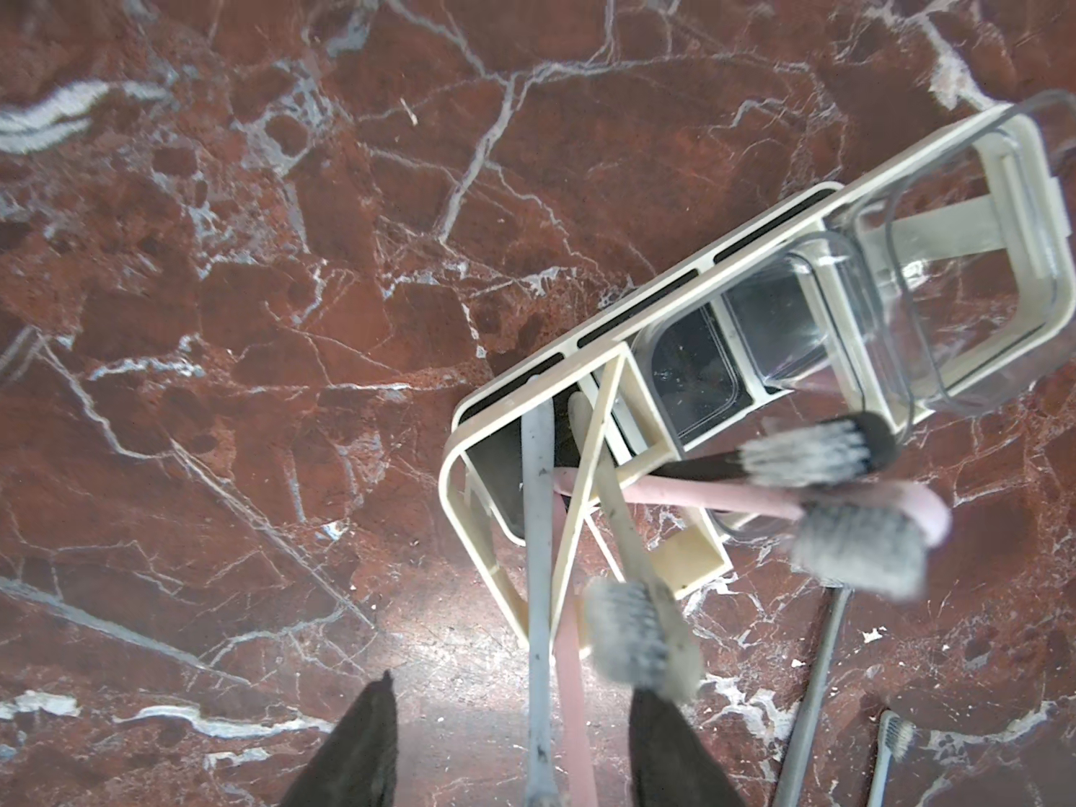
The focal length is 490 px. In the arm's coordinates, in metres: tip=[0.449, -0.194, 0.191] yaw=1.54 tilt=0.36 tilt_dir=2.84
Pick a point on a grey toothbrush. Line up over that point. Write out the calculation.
Grey toothbrush: pixel (897, 731)
Where the gripper would land: (492, 569)
Error right in the image: about 0.256 m
Error up in the image: about -0.150 m
Image right, in the arm's axes = (cos(yaw), sin(yaw)) = (cos(1.54), sin(1.54)) = (0.031, 1.000)
Image up, in the arm's axes = (-sin(yaw), cos(yaw)) = (-1.000, 0.031)
Move = error right * image right + error up * image up = 0.256 * (0.031, 1.000) + (-0.150) * (-1.000, 0.031) = (0.158, 0.251) m
Target = tip + move = (0.449, -0.194) + (0.158, 0.251) = (0.607, 0.057) m
Length of the move = sqrt(0.158^2 + 0.251^2) = 0.297 m
Already lined up (within 0.02 m)? 0.297 >= 0.02, so no
